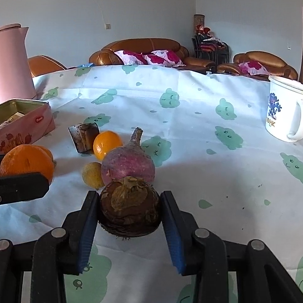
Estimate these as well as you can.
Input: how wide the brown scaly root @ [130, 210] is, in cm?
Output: about 3.5 cm
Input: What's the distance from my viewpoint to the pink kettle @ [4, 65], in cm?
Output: about 36.5 cm
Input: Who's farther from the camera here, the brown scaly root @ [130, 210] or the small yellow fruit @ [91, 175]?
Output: the small yellow fruit
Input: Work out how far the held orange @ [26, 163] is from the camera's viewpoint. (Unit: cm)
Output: about 12.5 cm
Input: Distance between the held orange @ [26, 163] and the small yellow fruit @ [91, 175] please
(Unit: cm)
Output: about 7.1 cm
